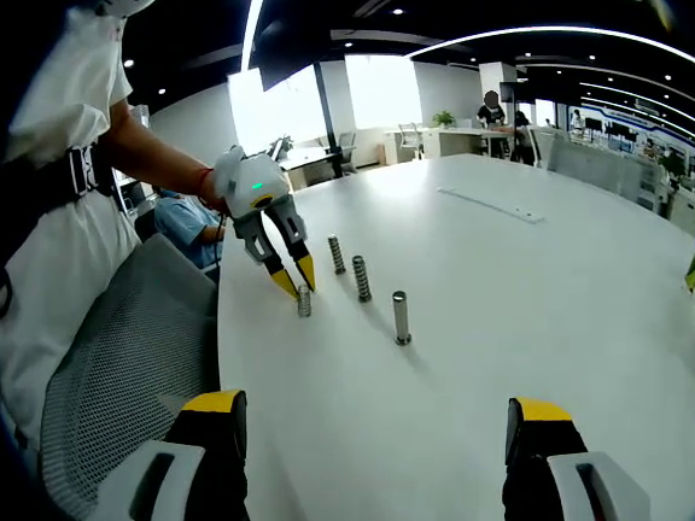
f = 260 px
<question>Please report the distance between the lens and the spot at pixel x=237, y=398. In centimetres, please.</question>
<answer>It's roughly 8.8 centimetres from the lens.</answer>
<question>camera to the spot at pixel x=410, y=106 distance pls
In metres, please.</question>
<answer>Its depth is about 4.369 metres.</answer>
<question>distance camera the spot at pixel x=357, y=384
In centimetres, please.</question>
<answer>Close to 21.0 centimetres.</answer>
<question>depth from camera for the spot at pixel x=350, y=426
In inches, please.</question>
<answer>6.9 inches, roughly.</answer>
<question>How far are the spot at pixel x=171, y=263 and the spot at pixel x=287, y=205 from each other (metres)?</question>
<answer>Around 0.223 metres, point to point.</answer>
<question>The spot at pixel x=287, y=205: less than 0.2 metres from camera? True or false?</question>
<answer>false</answer>
